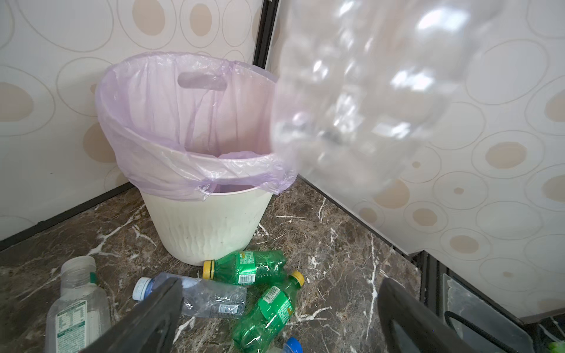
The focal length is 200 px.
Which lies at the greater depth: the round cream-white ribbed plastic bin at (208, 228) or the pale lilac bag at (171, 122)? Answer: The pale lilac bag, I'd say.
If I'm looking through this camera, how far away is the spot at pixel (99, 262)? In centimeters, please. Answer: Maybe 36.5 cm.
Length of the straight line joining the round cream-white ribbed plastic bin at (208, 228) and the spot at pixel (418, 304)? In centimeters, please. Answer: Looks like 27.7 cm.
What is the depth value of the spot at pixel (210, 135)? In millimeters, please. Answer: Looks like 454 mm.
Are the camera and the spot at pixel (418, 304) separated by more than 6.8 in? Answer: No
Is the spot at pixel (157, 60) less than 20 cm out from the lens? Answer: No
